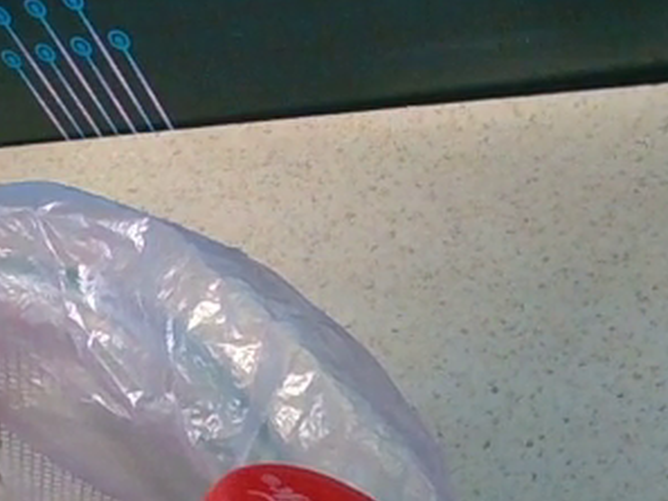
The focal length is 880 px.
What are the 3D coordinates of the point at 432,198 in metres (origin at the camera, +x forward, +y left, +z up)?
(0.560, -0.059, 0.031)

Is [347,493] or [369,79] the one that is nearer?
[347,493]

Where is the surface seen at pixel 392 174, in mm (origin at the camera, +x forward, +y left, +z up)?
(587, -36, 48)

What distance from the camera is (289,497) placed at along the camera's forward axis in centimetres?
10.3

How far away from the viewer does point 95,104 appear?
0.713 metres

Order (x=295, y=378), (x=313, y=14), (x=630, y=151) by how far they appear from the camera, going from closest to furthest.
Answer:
(x=295, y=378)
(x=630, y=151)
(x=313, y=14)

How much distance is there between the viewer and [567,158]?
54.4 centimetres

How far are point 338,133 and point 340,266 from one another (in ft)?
0.400

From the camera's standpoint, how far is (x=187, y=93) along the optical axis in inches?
26.62

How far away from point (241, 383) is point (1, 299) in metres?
0.077

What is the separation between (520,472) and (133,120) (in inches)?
17.29

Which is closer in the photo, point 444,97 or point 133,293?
point 133,293

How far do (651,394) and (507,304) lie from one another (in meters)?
0.091

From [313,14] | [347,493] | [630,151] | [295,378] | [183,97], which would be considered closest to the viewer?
[347,493]

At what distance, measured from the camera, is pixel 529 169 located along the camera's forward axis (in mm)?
549

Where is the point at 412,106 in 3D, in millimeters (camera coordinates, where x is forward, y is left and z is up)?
(624, -52, 97)

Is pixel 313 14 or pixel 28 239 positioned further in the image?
pixel 313 14

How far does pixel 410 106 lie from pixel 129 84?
22.2cm

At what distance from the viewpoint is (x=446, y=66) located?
23.42 inches

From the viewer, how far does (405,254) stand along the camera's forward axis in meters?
0.539

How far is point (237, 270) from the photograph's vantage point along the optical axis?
0.505 ft

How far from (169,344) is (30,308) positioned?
50 millimetres

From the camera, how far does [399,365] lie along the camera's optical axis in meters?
0.489
